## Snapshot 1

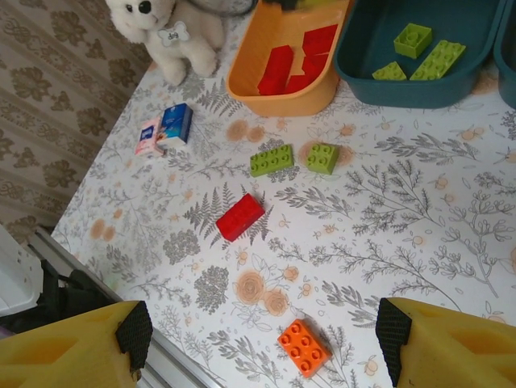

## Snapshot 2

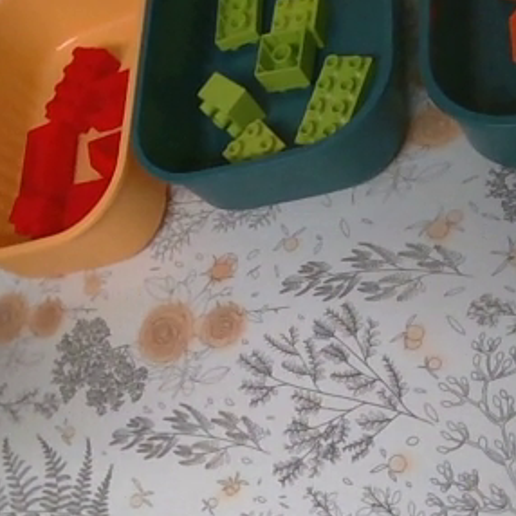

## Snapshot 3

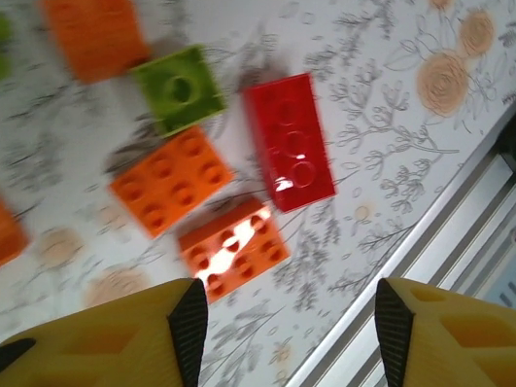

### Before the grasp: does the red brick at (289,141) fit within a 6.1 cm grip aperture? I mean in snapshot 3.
yes

